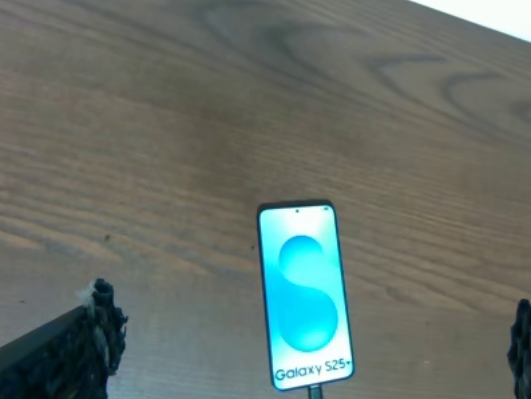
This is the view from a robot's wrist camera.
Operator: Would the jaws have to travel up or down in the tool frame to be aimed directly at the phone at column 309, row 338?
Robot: You'd move down.
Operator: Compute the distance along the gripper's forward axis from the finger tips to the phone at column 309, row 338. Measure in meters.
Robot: Around 0.211 meters to go.
